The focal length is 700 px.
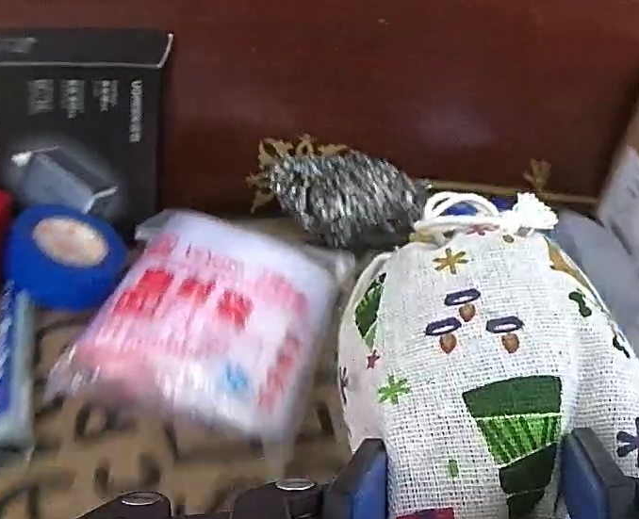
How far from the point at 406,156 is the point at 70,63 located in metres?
0.20

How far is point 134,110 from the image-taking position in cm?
32.0

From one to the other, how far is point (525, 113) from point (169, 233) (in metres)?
0.21

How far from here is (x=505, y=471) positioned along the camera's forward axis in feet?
0.42

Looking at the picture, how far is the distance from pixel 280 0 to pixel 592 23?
6.74 inches

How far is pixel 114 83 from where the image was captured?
310mm

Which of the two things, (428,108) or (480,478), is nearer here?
(480,478)

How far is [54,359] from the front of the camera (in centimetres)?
28.5

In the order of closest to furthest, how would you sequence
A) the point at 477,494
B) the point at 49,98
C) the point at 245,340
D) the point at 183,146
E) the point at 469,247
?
the point at 477,494, the point at 469,247, the point at 245,340, the point at 49,98, the point at 183,146

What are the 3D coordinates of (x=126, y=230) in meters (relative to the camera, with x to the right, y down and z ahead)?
(-0.101, -0.015, 0.358)

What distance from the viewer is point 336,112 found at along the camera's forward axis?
379 mm

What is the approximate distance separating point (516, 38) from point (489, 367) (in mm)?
276

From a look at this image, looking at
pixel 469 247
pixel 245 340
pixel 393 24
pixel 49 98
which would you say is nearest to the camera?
pixel 469 247

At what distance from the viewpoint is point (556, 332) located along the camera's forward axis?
13.7 cm

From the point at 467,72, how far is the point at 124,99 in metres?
0.18

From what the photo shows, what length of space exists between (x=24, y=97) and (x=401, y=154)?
21.0 cm

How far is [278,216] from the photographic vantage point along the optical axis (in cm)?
39.9

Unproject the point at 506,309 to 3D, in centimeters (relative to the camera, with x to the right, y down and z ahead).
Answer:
(3.8, 1.0, 14.1)

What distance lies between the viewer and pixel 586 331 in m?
0.14

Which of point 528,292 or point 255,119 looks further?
point 255,119

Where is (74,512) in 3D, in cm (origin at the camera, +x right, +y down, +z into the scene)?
(-9.3, 9.0, 23.6)

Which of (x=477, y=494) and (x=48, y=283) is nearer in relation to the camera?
(x=477, y=494)

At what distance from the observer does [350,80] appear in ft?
1.21
